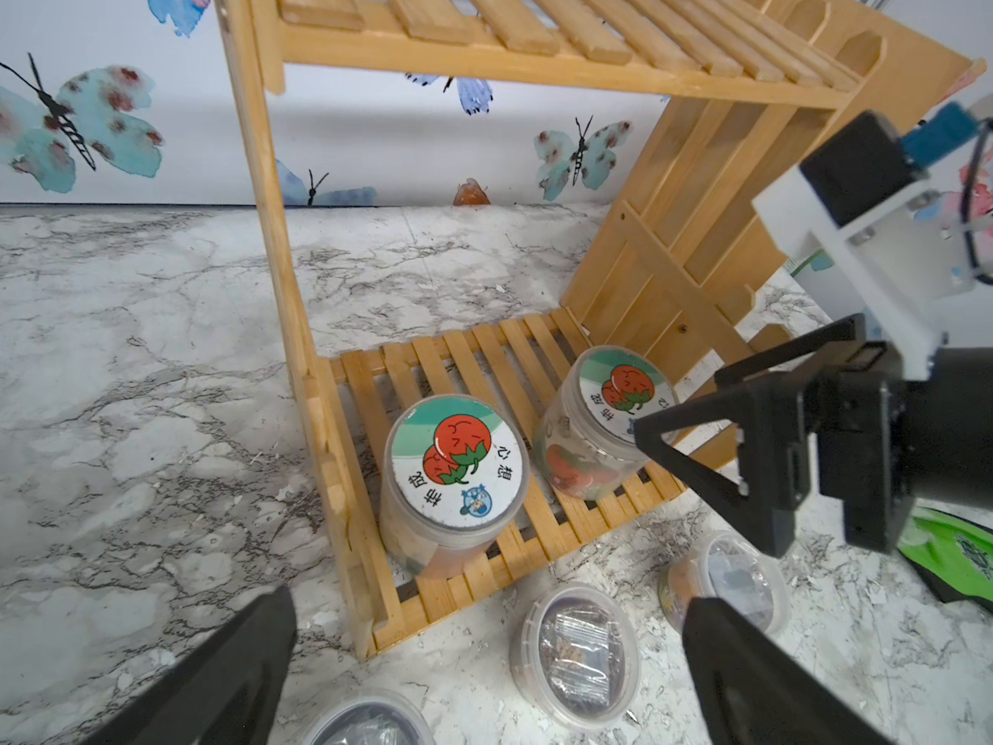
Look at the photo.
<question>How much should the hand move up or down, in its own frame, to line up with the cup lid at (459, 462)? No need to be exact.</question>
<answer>6 centimeters down</answer>
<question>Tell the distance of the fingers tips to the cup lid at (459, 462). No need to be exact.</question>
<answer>14 centimeters</answer>
